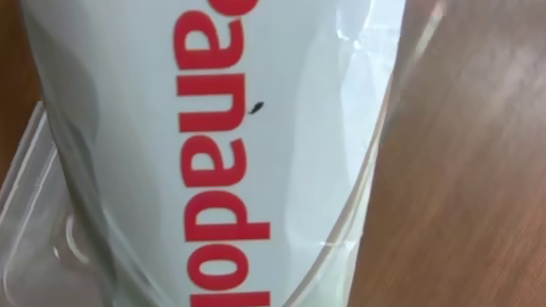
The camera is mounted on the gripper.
Estimate the distance from the camera to the Panadol box @ (217, 129). I need it in mm.
Close to 58 mm.
I'd like to know which is nearer the camera: the surface at (1, 88) or the surface at (242, 221).
Pretty sure it's the surface at (242, 221).
I'm trying to tell which is farther from the camera, the surface at (291, 255) or the surface at (494, 69).
My answer is the surface at (494, 69).
How far is the surface at (364, 294) from me, looking through this camera (mm)?
308 mm, roughly.
Camera-to-surface at (130, 206) range (mm)?
I'd say 60 mm.
depth from camera for the surface at (146, 247)
I need it in mm.
Somewhere near 61 mm.
